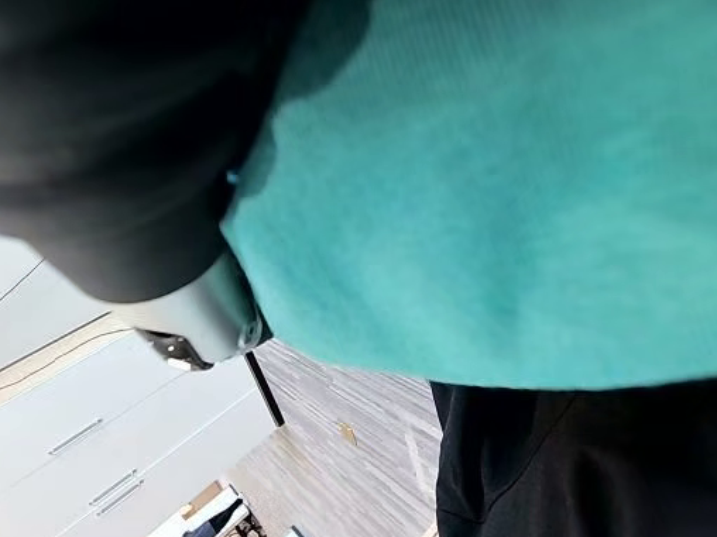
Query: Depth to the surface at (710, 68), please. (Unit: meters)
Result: Looks like 0.072 meters.
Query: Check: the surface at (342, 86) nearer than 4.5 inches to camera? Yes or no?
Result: yes
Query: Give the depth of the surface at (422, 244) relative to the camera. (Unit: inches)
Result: Close to 3.7 inches.
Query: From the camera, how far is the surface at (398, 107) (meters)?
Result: The camera is 0.085 meters from the surface at (398, 107).
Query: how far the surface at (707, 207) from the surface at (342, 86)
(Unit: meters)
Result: Around 0.068 meters, point to point.
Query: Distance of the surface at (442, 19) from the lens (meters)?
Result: Maybe 0.078 meters.
